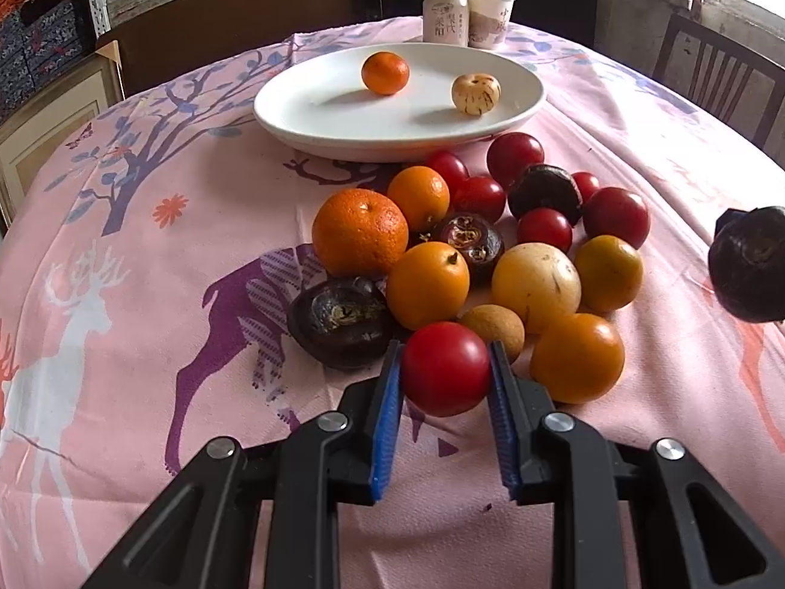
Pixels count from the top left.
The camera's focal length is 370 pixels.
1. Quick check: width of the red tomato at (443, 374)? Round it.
It measures about 3cm.
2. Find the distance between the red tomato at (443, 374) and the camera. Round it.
That's 10cm.
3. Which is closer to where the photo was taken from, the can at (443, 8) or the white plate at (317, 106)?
The white plate is closer to the camera.
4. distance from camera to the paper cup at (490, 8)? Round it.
42cm.
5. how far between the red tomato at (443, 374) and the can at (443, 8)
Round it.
Estimated: 47cm.
